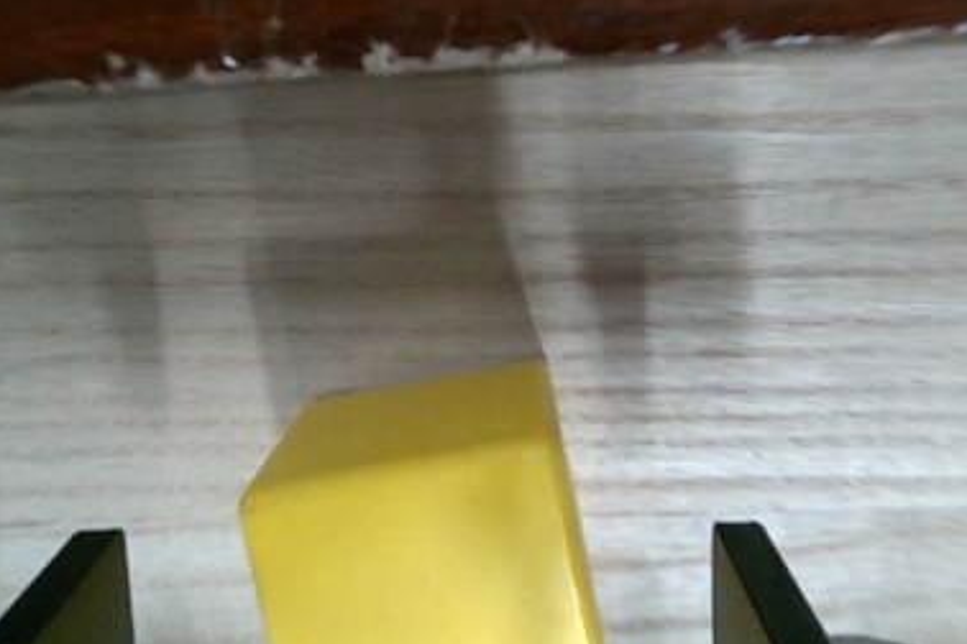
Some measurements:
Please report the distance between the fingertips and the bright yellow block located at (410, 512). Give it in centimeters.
The bright yellow block located at (410, 512) is 2.3 cm away.
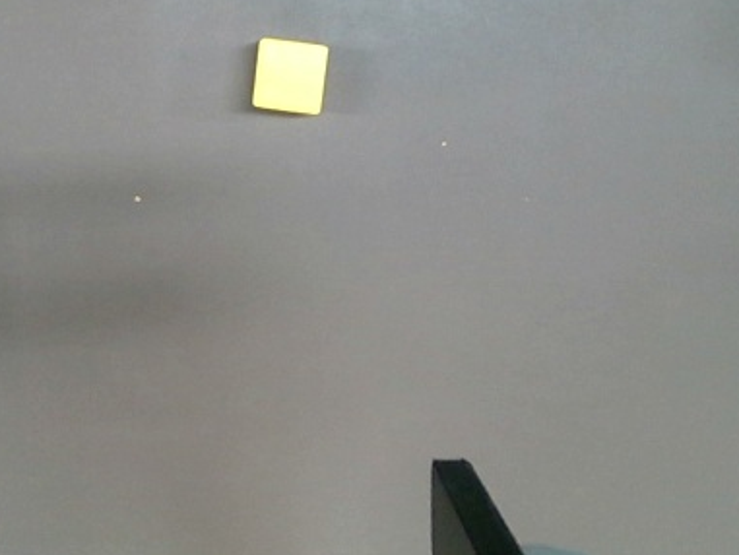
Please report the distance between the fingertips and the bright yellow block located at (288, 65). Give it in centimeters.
The bright yellow block located at (288, 65) is 40.9 cm away.
